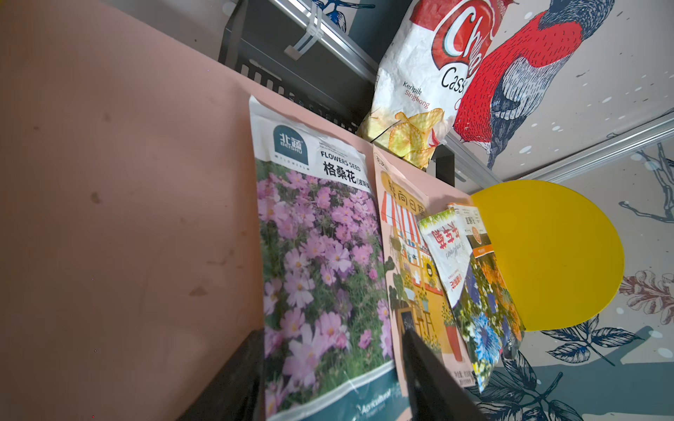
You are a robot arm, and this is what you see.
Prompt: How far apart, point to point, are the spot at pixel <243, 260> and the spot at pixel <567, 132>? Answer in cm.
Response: roughly 73.9 cm

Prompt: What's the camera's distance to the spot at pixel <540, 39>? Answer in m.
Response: roughly 0.343 m

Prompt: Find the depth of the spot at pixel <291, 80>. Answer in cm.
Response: roughly 27.3 cm

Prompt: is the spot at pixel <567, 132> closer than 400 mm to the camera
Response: nope

